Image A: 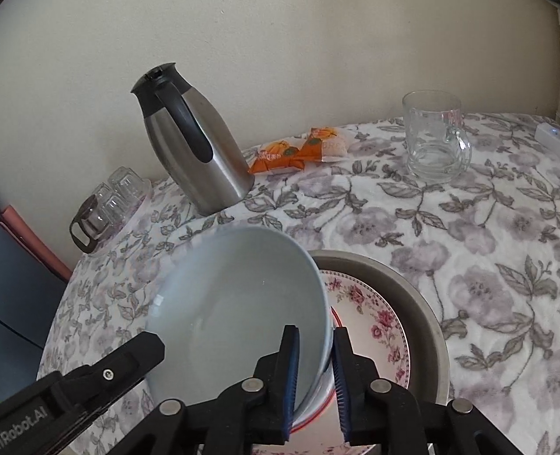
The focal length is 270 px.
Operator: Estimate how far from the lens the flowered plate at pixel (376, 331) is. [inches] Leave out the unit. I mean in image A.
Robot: 7.9
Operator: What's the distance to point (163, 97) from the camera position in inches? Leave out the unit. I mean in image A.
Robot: 11.8
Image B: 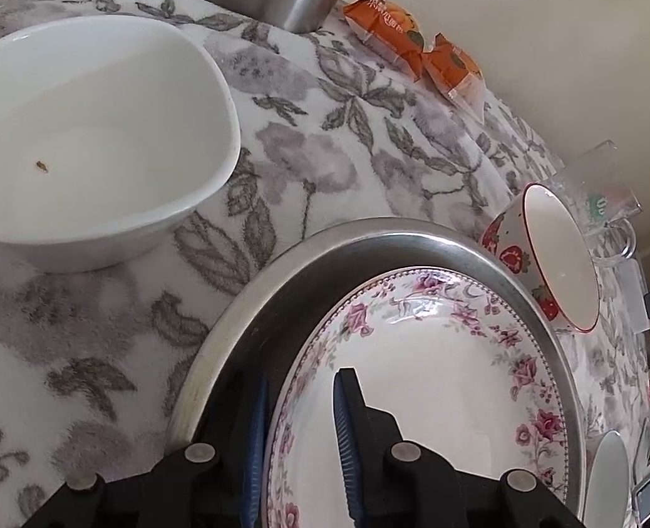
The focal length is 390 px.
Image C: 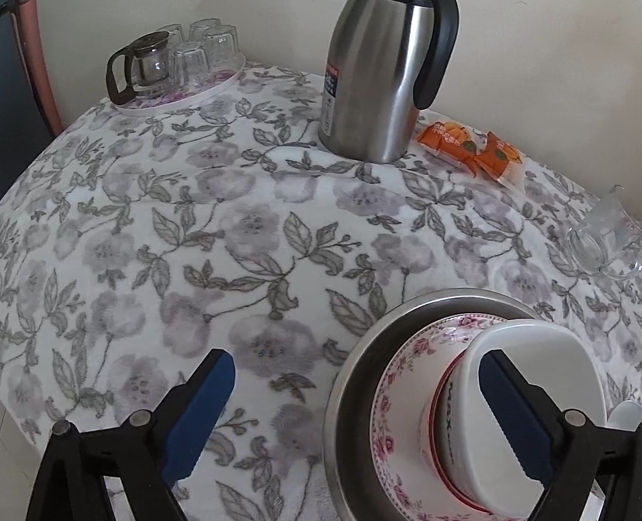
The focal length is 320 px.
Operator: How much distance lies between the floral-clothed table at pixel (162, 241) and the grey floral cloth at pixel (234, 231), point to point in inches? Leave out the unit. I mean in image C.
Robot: 3.2
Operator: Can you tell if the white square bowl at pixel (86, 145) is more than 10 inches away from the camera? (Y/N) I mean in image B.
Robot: N
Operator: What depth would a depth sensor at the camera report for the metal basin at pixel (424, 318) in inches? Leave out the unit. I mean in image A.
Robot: 6.8
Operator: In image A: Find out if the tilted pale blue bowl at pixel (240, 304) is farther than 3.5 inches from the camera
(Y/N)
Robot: Y
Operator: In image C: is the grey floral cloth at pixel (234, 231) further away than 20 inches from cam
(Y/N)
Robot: N
